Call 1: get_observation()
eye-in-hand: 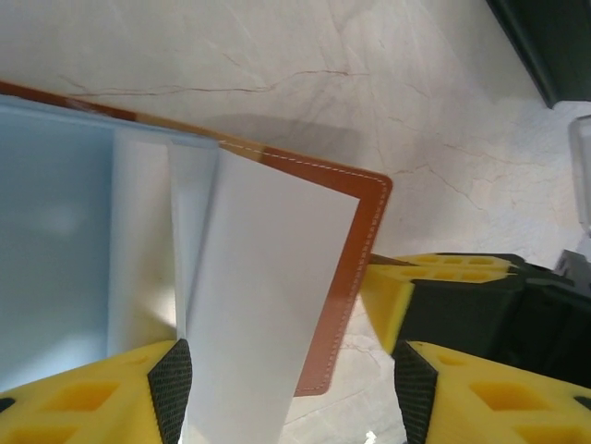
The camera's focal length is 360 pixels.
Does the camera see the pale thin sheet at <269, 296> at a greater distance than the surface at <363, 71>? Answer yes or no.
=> no
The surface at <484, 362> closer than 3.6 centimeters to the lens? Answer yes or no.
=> no
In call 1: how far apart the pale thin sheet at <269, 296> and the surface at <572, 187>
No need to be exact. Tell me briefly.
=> Roughly 41 centimeters in a straight line.
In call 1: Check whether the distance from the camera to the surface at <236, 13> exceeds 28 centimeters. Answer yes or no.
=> no
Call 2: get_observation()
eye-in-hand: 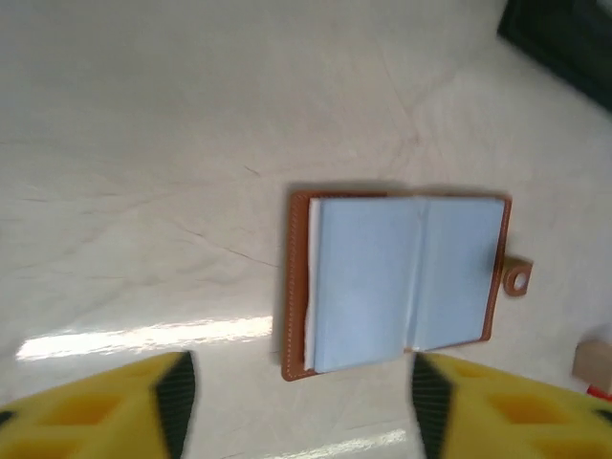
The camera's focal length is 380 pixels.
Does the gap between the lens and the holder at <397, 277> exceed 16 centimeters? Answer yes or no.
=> yes
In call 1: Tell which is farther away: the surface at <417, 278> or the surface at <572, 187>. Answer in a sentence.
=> The surface at <572, 187> is the more distant one.
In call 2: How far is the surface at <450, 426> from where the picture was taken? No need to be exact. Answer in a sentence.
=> The camera is 7 centimeters from the surface at <450, 426>.
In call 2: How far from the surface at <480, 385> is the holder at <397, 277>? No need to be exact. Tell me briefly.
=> 15 centimeters or so.
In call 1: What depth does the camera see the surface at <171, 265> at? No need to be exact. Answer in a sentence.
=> The surface at <171, 265> sits about 10 centimeters away.
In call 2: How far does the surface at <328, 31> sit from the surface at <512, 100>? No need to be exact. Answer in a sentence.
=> That's roughly 13 centimeters.
